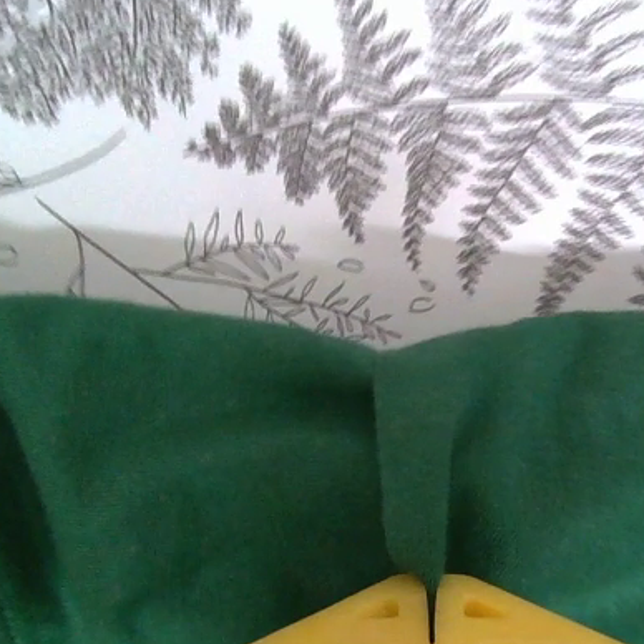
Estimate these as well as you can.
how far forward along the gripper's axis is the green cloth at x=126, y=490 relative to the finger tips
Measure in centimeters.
3.1
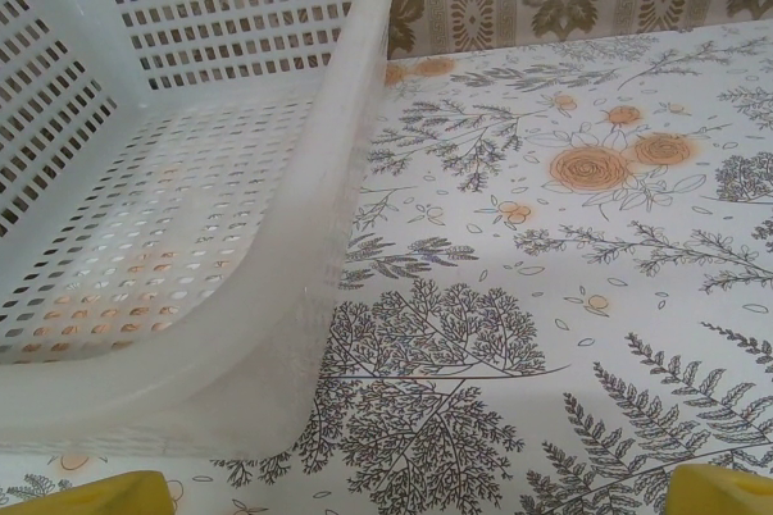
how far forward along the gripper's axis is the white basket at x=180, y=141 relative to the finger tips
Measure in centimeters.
28.0
